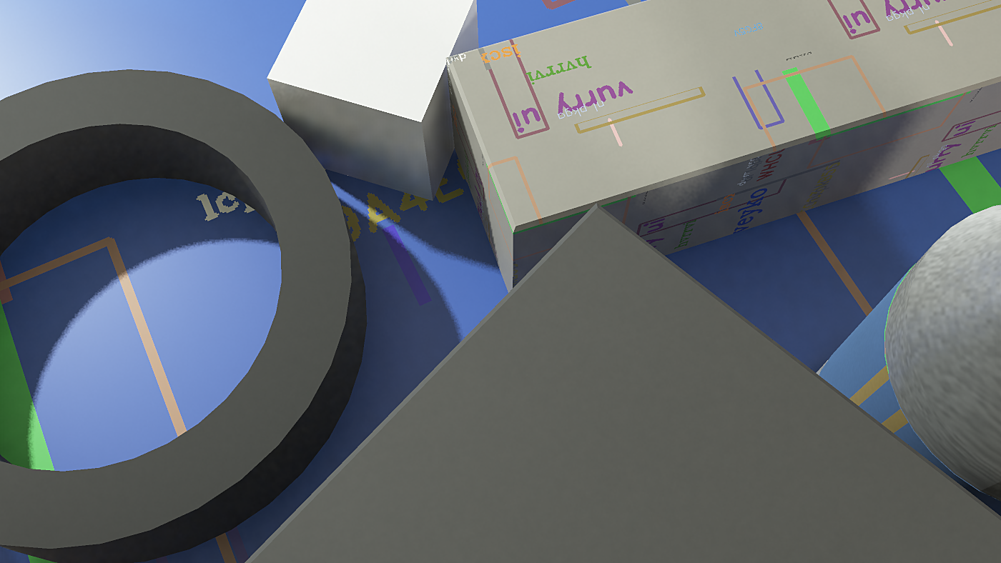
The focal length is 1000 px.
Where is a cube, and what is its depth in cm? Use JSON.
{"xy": [375, 86], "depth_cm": 20.8}
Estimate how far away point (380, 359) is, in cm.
22.1
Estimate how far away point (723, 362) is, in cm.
12.8
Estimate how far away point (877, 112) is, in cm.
20.0
